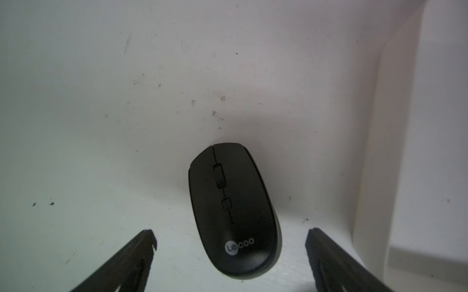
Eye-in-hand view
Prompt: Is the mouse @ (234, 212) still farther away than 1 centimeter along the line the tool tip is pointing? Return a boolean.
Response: True

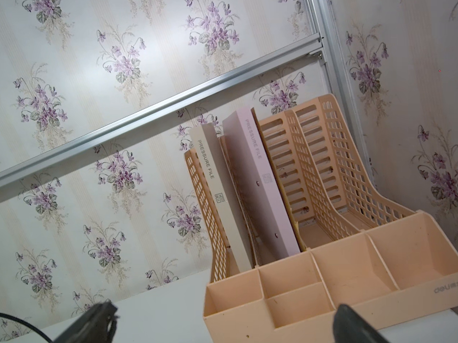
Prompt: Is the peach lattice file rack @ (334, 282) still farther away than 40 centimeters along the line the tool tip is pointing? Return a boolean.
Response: False

